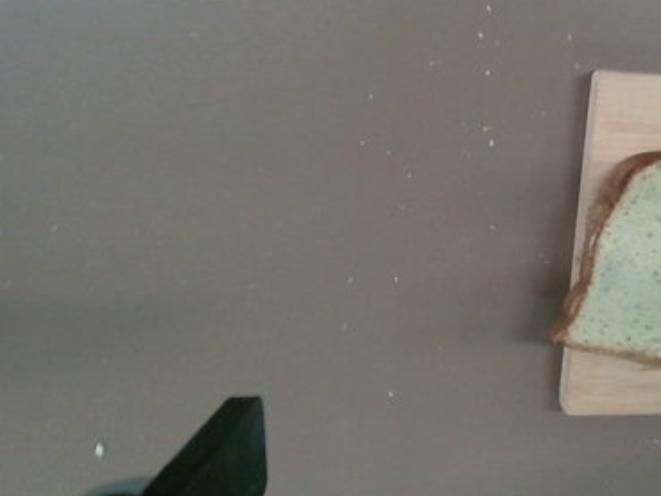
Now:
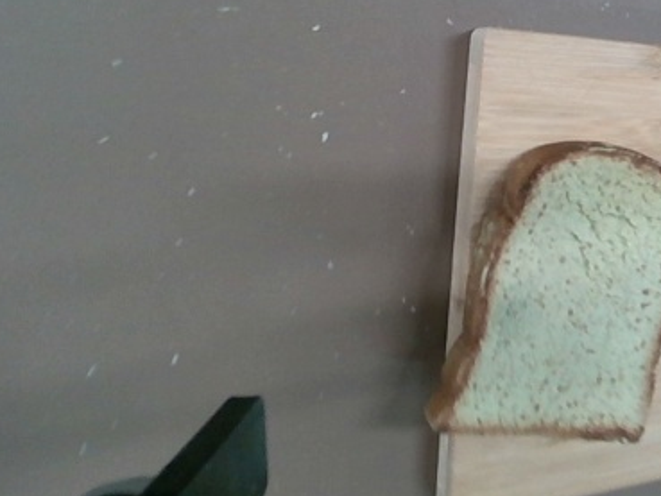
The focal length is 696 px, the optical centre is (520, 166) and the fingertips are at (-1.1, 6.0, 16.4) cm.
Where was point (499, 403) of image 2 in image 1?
[600, 331]
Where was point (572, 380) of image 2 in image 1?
[656, 322]
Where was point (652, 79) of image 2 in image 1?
out of view
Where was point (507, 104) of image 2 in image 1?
[615, 124]
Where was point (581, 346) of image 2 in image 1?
out of view
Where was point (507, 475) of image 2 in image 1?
[609, 386]
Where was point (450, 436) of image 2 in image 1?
[568, 351]
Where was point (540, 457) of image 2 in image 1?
[634, 377]
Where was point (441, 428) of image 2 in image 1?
[560, 344]
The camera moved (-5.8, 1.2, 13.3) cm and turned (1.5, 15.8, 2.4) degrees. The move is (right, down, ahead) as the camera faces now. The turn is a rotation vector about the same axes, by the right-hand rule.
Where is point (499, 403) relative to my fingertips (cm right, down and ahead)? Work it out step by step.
Same point in image 1: (600, 331)
Lens distortion: small
Without the rotation = (600, 331) rotated by (-1.5, -15.8, -2.4) degrees = (414, 352)
Shift in x = 414 - 499 = -85 px
Pixels from centre = 414 - 520 = -106 px
Depth = (focal length × move right - pixels from centre × move ahead) / shift = (696 × (-5.8) - (-106) × 13.3) / (-85) = (-4036.8 - (-1409.8)) / (-85) = -2627 / (-85) = 30.9 cm
Right of the camera = (x - centre x) × depth / focal length = (499 - 520) × 30.9 / 696 = -0.9 cm
Down from the camera = (y - centre y) × depth / focal length = (403 - 166) × 30.9 / 696 = 10.5 cm
From the fingertips = (right, down, depth) - fingertips = (-0.9, 10.5, 30.9) - (-1.1, 6.0, 16.4) = (0.2, 4.5, 14.5) cm
Between the fingers? no
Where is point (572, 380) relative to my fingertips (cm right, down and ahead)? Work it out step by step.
Same point in image 1: (656, 322)
Lens distortion: small
Without the rotation = (656, 322) rotated by (-1.5, -15.8, -2.4) degrees = (469, 337)
Shift in x = 469 - 572 = -103 px
Pixels from centre = 469 - 520 = -51 px
Depth = (focal length × move right - pixels from centre × move ahead) / shift = (696 × (-5.8) - (-51) × 13.3) / (-103) = (-4036.8 - (-678.3)) / (-103) = -3358.5 / (-103) = 32.6 cm
Right of the camera = (x - centre x) × depth / focal length = (572 - 520) × 32.6 / 696 = 2.4 cm
Down from the camera = (y - centre y) × depth / focal length = (380 - 166) × 32.6 / 696 = 10.0 cm
From the fingertips = (right, down, depth) - fingertips = (2.4, 10.0, 32.6) - (-1.1, 6.0, 16.4) = (3.5, 4.0, 16.2) cm
Between the fingers? no
